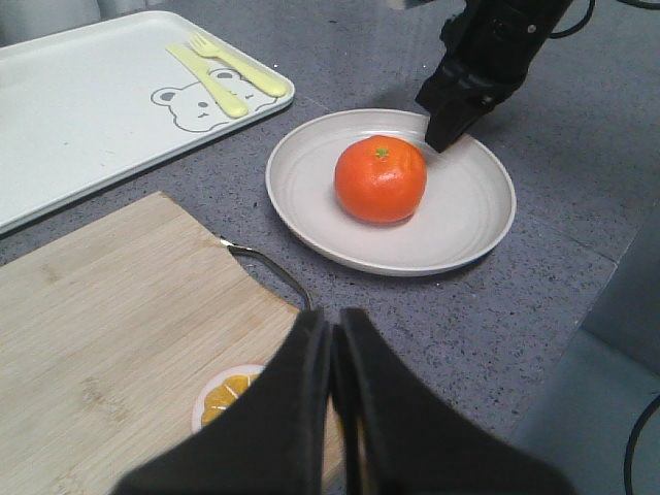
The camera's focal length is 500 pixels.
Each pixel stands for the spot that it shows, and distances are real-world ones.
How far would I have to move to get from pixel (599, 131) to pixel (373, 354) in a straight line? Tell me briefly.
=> Just about 52.1 cm.
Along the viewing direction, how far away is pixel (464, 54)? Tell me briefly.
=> The depth is 39.0 cm.
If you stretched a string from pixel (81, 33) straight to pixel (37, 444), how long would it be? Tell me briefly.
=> It comes to 48.8 cm.
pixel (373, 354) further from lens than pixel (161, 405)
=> No
